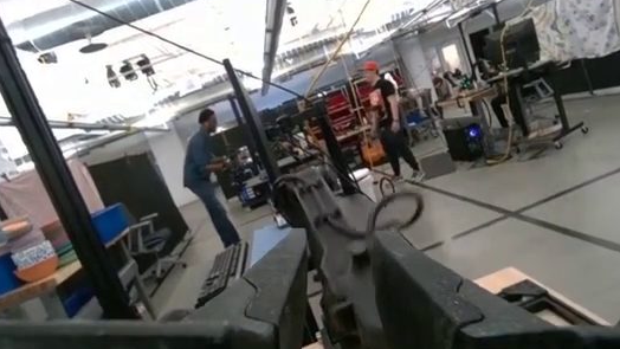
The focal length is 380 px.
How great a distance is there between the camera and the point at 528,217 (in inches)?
133.84

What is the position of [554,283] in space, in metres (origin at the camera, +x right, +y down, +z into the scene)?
(1.532, 0.683, 2.393)

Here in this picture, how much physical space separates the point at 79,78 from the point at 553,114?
270.81 inches

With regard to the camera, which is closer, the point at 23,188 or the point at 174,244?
the point at 23,188

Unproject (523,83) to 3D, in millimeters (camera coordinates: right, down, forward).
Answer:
(3023, -1290, 5465)

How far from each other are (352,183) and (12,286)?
1.98 meters

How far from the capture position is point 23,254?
2.08 metres

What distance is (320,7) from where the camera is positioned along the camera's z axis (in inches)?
228.31

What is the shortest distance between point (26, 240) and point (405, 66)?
575.9 centimetres

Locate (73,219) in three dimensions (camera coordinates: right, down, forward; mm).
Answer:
(-389, 74, 621)

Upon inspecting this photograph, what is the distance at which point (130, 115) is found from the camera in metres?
5.51

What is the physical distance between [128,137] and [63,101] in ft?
3.35

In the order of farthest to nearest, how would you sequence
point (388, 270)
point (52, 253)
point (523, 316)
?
point (52, 253) > point (388, 270) > point (523, 316)

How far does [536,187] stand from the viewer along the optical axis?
12.980 feet

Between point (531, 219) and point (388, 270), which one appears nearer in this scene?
point (388, 270)

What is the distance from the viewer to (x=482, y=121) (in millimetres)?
5758

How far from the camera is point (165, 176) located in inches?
230.68

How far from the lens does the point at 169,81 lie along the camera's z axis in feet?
18.39

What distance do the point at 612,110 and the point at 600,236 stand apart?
395.3 cm

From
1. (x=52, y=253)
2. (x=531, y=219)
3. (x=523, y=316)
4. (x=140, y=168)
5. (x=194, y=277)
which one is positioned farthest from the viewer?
(x=140, y=168)

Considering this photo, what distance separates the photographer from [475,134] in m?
5.79

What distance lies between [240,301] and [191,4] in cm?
461.8

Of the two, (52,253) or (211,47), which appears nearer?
(52,253)
